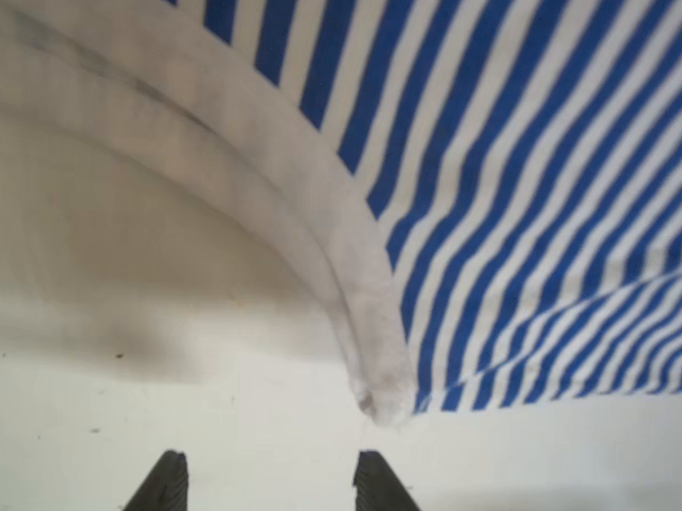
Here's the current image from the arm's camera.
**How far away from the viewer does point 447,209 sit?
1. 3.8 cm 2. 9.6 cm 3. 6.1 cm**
2.

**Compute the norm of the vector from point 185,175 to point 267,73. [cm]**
2.5 cm

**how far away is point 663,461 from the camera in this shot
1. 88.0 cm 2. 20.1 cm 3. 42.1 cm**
2.

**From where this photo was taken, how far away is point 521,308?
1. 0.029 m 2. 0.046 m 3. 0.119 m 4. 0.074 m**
3.

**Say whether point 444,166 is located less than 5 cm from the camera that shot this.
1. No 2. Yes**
1.

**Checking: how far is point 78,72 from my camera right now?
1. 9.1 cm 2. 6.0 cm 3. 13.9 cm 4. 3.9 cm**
2.

